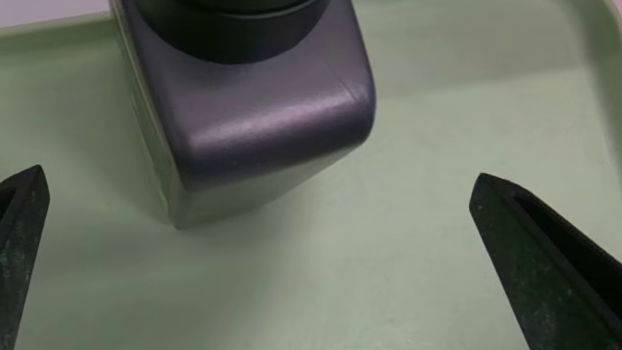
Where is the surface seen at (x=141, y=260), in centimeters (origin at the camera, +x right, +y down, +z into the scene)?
(-5.4, 2.7, 17.5)

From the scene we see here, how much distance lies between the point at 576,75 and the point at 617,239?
0.199 ft

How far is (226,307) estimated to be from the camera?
0.588 ft

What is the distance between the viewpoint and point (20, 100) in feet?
0.570

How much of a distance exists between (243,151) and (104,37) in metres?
0.120

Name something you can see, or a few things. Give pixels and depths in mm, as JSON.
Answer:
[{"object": "black bottle", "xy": [250, 85], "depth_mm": 88}]

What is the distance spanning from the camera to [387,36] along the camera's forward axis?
21.2 centimetres

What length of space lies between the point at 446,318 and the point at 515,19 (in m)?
0.112

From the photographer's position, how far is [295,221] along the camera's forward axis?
19.1cm

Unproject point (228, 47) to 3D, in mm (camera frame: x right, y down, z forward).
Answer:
(-12, -18, 83)

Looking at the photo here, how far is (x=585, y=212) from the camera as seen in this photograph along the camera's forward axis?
0.720 feet

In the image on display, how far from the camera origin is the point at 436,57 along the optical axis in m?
0.216

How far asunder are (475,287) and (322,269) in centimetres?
5.3

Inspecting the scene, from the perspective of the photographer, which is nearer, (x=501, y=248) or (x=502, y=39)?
(x=501, y=248)

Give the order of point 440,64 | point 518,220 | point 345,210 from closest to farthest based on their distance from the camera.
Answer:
point 518,220 < point 345,210 < point 440,64

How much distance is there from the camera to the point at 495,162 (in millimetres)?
214

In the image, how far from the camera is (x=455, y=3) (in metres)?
0.221

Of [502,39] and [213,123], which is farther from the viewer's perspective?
[502,39]
